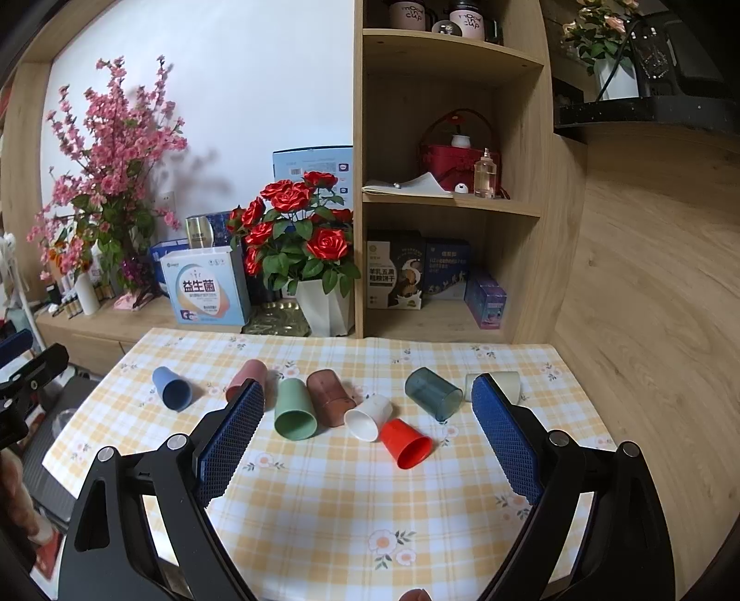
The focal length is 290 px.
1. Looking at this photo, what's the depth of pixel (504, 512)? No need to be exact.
30 centimetres.
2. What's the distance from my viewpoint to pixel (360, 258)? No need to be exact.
I'd estimate 61 centimetres.
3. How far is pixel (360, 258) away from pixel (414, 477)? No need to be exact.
Close to 44 centimetres.
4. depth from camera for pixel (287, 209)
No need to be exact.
Depth: 50 centimetres.
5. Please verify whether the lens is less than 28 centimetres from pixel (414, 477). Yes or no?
no
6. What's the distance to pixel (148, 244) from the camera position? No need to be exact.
93 centimetres or so.
